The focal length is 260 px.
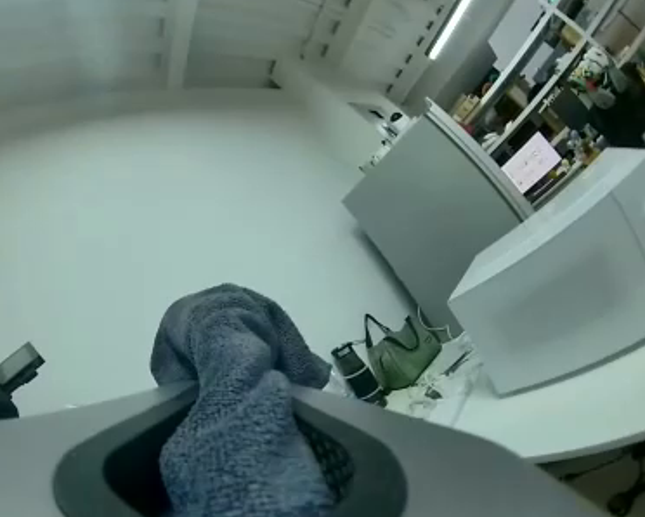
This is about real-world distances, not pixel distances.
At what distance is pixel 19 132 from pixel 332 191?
1.698 metres

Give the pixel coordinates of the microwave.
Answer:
(592, 273)

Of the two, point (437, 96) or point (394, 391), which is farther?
point (437, 96)

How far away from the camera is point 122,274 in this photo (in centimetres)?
67.4

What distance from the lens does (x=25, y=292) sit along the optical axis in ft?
1.507

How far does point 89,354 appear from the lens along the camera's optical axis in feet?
1.682

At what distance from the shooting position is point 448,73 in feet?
10.191

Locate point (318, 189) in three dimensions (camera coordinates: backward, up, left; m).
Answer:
(-1.393, 0.363, 0.015)

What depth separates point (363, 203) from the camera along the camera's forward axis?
1.151 m

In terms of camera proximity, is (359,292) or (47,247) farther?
(359,292)

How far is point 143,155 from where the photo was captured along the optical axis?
95.2cm

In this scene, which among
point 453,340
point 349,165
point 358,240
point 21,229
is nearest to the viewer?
point 21,229

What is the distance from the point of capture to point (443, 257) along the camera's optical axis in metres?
1.027

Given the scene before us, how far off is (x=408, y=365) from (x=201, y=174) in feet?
3.719

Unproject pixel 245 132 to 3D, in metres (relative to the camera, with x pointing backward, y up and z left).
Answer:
(-1.382, 0.735, 0.413)

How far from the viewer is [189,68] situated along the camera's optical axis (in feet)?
4.622

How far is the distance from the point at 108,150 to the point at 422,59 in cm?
370.7

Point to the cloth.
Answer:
[228,415]

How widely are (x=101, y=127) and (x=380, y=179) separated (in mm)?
1357
